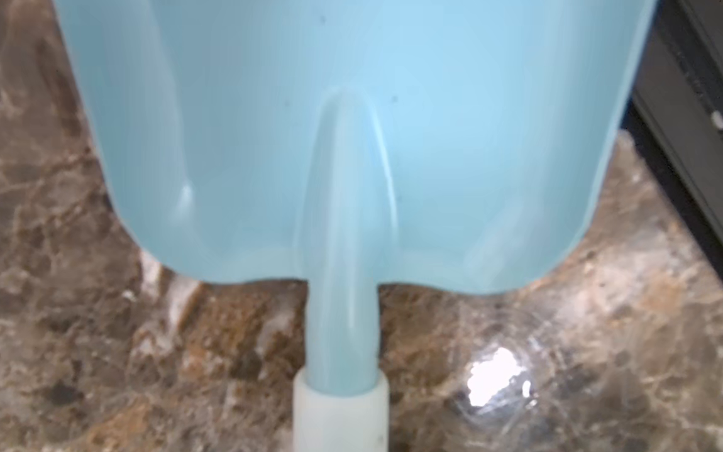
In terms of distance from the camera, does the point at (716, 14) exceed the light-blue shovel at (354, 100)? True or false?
true
